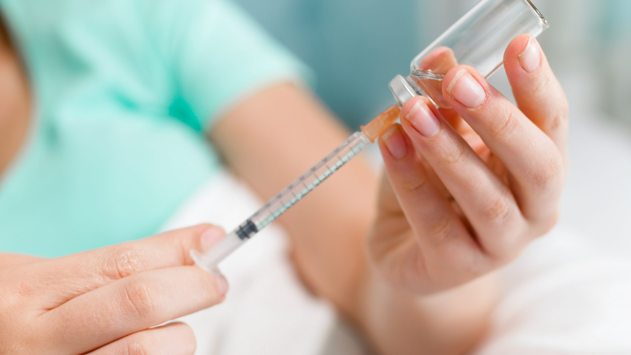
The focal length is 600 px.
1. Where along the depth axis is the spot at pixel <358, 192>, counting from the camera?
about 34.6 cm
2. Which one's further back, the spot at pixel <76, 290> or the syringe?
the syringe
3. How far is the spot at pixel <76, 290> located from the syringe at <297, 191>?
about 8.8 cm
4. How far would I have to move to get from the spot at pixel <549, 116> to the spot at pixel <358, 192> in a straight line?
about 15.9 cm
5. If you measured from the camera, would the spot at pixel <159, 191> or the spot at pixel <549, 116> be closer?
the spot at pixel <549, 116>
